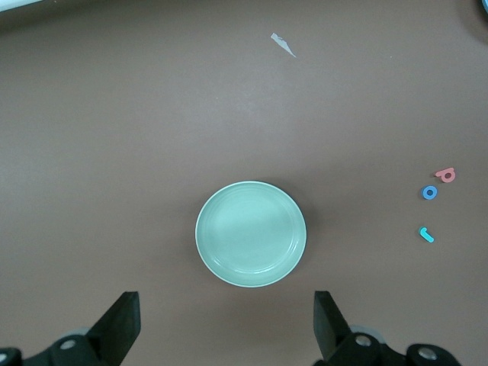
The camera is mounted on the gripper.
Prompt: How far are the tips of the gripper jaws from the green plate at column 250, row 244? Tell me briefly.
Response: Roughly 389 mm.

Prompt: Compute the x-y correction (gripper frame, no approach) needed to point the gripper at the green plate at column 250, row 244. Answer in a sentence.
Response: The gripper should go 17 mm to the right and 79 mm down.

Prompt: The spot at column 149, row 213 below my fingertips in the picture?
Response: No.

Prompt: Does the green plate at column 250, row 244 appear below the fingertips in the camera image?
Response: No.

